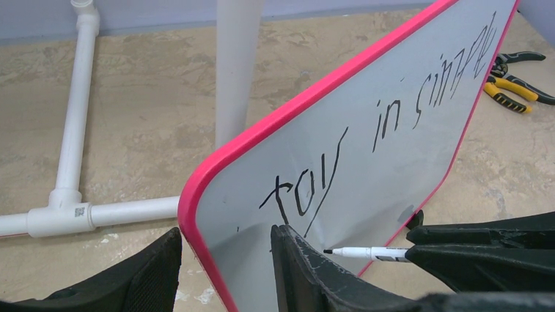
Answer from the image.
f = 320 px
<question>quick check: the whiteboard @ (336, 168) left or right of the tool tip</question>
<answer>From what I can see, right.</answer>
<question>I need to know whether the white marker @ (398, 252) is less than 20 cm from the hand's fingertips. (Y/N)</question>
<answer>Y</answer>
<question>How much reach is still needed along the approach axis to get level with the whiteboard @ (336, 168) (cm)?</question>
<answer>Looks like 4.9 cm.</answer>
